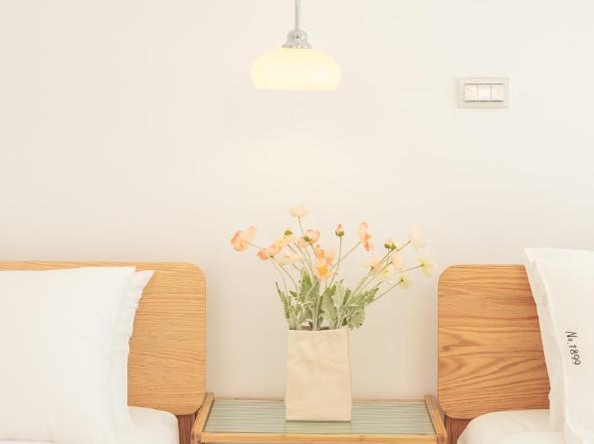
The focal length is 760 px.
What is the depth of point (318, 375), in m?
1.937
